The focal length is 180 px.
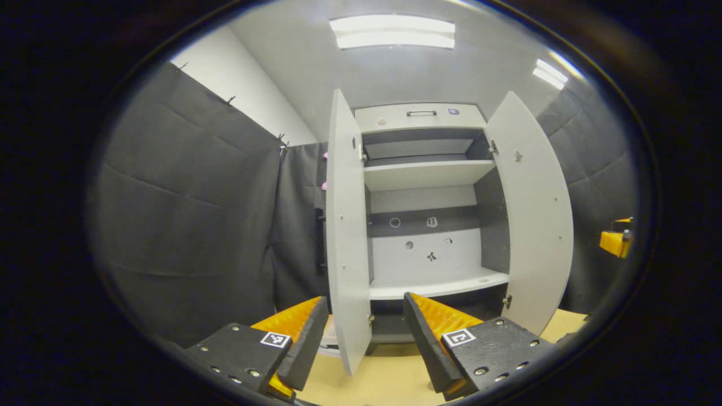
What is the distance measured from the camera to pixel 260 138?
108.2 centimetres

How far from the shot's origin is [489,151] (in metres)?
0.52

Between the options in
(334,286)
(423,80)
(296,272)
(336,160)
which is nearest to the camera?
(334,286)

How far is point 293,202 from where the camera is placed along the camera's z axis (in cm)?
112.4

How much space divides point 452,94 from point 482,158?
211.8cm

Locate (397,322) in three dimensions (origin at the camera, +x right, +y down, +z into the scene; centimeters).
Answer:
(14.4, 52.4, 56.8)

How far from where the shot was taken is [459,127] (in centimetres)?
53.3

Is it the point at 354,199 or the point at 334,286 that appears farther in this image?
the point at 354,199

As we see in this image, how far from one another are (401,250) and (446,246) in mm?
209

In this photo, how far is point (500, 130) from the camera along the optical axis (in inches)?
16.74

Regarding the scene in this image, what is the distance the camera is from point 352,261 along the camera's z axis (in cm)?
37.8

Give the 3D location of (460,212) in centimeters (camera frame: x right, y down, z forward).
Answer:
(45.9, 2.8, 74.3)

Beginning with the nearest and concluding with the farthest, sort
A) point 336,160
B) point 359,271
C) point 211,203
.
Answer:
point 336,160
point 359,271
point 211,203

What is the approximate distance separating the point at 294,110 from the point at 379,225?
256.8 cm

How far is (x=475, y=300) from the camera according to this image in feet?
1.95

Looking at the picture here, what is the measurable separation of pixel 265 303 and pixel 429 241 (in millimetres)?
986

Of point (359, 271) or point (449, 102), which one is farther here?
point (449, 102)

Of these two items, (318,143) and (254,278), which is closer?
(254,278)

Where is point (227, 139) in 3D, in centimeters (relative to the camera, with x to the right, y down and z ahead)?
(-78.8, -45.1, 77.7)

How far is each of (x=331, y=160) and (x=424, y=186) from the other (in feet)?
1.87

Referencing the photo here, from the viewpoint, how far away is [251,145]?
992 millimetres

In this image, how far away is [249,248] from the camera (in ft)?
2.77

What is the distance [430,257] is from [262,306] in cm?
96.4
